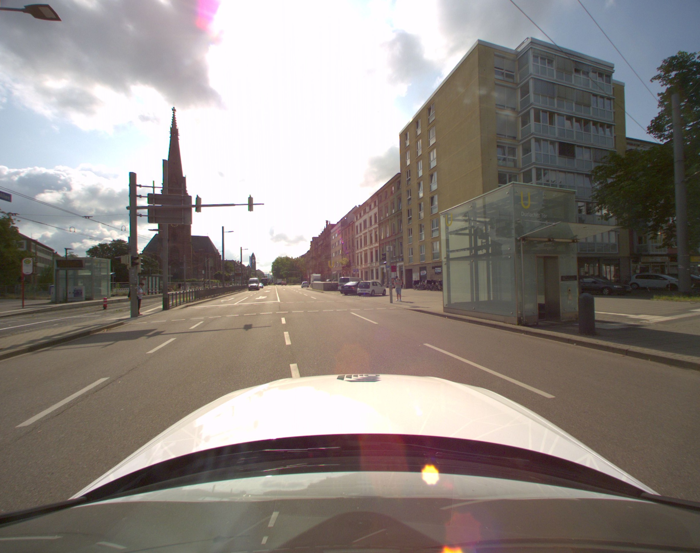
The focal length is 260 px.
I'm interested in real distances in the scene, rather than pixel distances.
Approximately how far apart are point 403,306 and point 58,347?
505 inches

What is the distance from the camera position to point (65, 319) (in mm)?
13315

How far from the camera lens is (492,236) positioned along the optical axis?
8801 millimetres

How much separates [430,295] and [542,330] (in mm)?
16775

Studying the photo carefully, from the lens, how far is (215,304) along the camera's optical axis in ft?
63.0

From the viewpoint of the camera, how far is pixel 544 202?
30.0 feet

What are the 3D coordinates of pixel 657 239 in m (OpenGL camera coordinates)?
(21.92, 2.54, -18.97)

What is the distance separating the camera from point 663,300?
12637mm

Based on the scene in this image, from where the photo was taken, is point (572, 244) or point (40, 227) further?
point (572, 244)

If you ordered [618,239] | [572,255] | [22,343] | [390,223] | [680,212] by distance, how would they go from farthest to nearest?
[390,223] → [618,239] → [572,255] → [680,212] → [22,343]

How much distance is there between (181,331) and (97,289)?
27.6 meters

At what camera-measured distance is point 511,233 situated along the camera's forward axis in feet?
28.2

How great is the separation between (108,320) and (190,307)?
4721 millimetres

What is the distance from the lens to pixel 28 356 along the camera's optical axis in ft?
19.4

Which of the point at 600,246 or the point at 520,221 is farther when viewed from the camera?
the point at 600,246

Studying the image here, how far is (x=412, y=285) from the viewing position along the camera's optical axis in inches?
1436

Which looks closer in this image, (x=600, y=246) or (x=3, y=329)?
(x=3, y=329)

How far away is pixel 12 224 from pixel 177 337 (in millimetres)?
90309

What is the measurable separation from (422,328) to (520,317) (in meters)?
3.39

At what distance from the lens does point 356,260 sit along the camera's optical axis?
200 feet

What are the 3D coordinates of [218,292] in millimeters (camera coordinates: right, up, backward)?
(-15420, -1916, -29689)

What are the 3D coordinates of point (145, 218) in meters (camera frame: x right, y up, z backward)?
(-10.89, 2.89, -13.64)

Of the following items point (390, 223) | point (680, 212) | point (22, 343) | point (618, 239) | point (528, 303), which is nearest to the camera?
point (22, 343)
